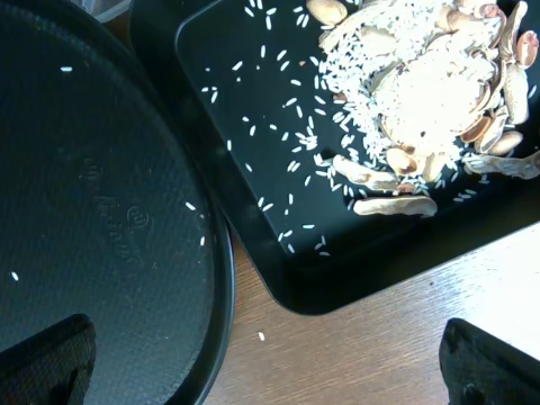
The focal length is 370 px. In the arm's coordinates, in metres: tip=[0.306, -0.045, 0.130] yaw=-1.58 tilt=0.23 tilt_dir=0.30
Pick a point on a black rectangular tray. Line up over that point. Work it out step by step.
Black rectangular tray: pixel (385, 248)
Spot straight below the gripper: (282, 213)
Offset right in the picture: about 0.063 m
Offset up in the picture: about -0.018 m
Picture right, in the arm's axes = (cos(yaw), sin(yaw)) = (cos(-1.58), sin(-1.58)) = (-0.009, -1.000)
Picture up, in the arm's axes = (-sin(yaw), cos(yaw)) = (1.000, -0.009)
Move = offset right * picture right + offset up * picture up = 0.063 * (-0.009, -1.000) + (-0.018) * (1.000, -0.009) = (-0.019, -0.063) m
Target = tip + move = (0.306, -0.045) + (-0.019, -0.063) = (0.287, -0.108) m
Length of the move = sqrt((-0.019)^2 + (-0.063)^2) = 0.066 m
Already lined up (within 0.02 m)? 0.066 >= 0.02, so no
